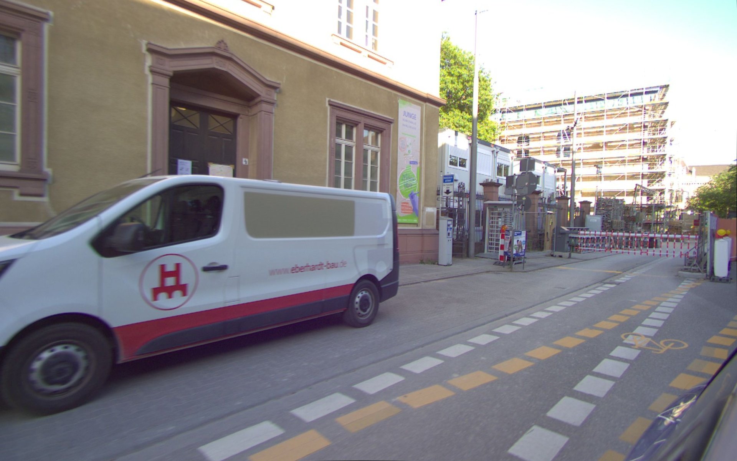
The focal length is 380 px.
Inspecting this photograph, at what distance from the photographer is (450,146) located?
17838mm

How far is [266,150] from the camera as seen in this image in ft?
30.7

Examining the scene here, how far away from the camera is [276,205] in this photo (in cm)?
425

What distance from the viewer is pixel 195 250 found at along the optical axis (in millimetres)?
3686

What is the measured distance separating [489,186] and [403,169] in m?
6.92

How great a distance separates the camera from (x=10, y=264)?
268cm

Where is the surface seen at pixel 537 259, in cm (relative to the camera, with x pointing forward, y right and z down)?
(1585, 721, 134)

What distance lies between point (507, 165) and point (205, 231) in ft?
71.4

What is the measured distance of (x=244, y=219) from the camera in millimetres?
4071

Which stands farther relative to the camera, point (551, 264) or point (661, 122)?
point (661, 122)

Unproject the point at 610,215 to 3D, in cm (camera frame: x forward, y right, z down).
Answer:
(2862, 1851, -76)

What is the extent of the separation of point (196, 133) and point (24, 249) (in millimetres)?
6861

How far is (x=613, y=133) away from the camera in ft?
159

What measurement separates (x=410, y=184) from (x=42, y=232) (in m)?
10.9

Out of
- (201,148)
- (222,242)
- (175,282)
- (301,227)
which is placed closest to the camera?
(175,282)

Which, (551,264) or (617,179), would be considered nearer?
(551,264)

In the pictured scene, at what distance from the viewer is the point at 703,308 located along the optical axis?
7074 millimetres

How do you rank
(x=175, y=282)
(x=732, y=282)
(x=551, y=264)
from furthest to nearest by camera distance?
(x=551, y=264) > (x=732, y=282) > (x=175, y=282)

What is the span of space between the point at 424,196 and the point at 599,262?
800cm

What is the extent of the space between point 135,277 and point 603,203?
32696 mm

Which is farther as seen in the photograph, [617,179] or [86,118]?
[617,179]

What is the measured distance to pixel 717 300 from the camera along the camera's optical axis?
7797 mm

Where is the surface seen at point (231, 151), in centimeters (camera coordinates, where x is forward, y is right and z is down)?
(967, -334, -182)
